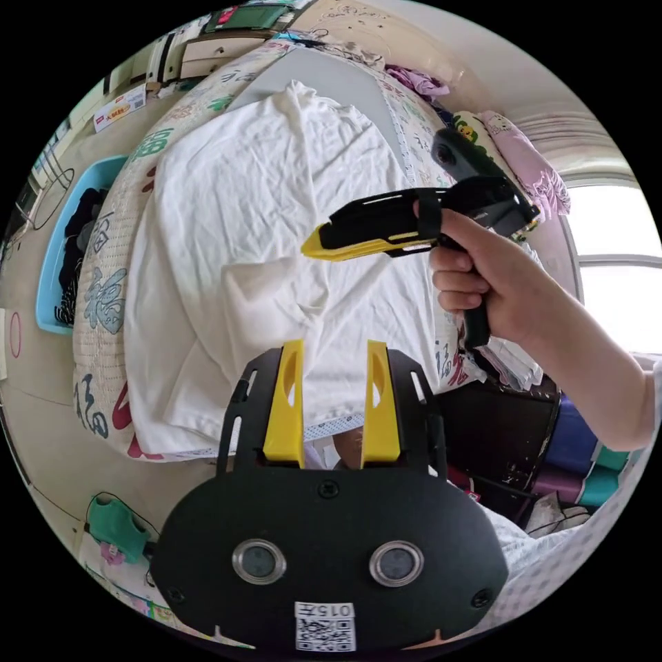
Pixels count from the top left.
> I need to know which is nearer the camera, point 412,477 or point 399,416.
I'd say point 412,477.
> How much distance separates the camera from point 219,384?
Point 219,384 sits about 18.4 centimeters away.
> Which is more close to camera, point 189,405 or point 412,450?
Point 412,450, by the look of it.
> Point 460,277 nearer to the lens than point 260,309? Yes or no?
yes
